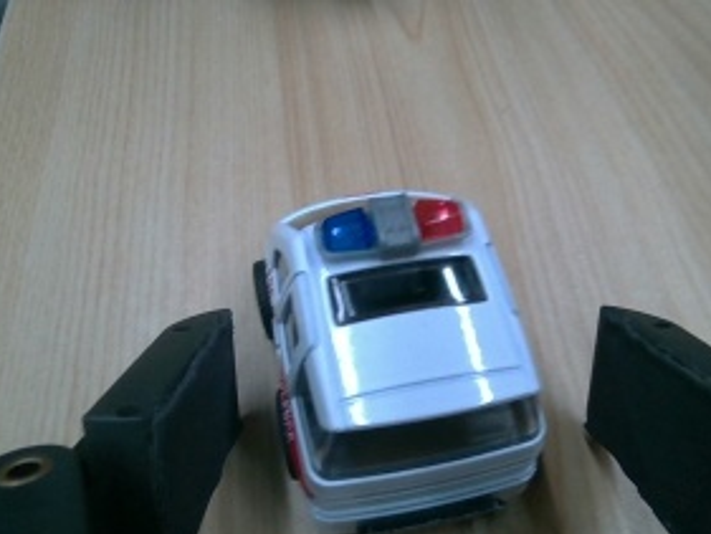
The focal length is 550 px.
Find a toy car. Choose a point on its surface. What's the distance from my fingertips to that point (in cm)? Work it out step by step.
Where the fingertips would meet: pixel (409, 336), depth ≈ 11.2 cm
Toy car: pixel (401, 368), depth ≈ 6.9 cm
Forward = object depth − fingertip depth = 6.9 − 11.2 = -4.3 cm
Right of the fingertips ≈ -0.4 cm
Down from the fingertips ≈ 0.2 cm
Total distance = √(forward² + right² + down²) = √((-4.3)² + (-0.4)² + 0.2²) = 4.3 cm
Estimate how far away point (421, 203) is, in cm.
7.9
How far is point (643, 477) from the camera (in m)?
0.077
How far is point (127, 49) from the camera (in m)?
0.162
